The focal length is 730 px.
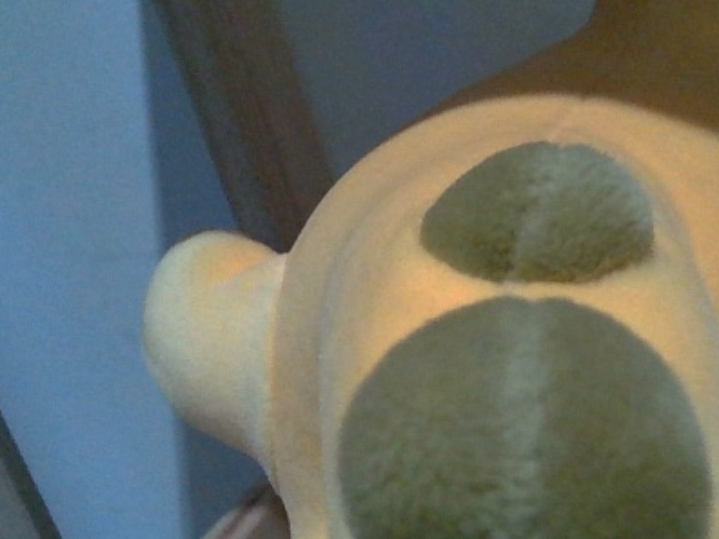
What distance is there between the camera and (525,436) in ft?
0.201

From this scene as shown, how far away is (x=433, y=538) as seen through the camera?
62mm

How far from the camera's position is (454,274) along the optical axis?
0.228 ft

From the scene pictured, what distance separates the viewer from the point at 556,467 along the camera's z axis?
6.1 centimetres

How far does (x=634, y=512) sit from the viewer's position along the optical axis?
2.45 inches

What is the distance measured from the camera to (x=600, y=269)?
0.067 m

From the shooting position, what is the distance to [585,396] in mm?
63

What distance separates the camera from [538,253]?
0.066 m
